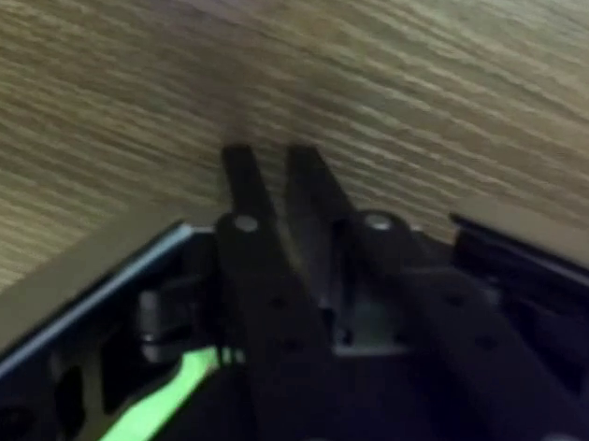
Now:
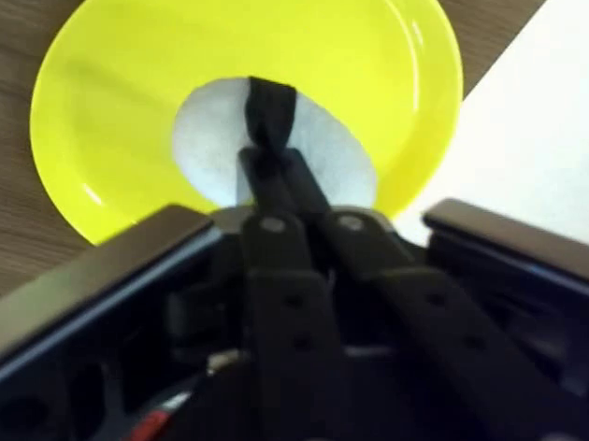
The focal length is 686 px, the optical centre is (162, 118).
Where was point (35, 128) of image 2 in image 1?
out of view
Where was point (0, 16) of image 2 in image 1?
out of view
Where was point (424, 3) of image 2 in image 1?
out of view
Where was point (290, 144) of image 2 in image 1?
moved
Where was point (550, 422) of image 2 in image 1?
on the gripper
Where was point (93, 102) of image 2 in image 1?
out of view
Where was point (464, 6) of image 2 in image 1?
out of view
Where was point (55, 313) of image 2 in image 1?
on the gripper
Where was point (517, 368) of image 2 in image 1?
on the gripper
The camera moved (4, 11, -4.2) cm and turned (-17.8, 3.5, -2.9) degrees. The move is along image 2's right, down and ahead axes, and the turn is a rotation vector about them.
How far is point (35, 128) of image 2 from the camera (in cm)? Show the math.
Match in image 1: out of view, so can't triangulate
Depth by eye: about 29.2 cm
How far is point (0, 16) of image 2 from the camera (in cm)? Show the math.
Match in image 1: out of view, so can't triangulate
Depth by eye: about 28.1 cm
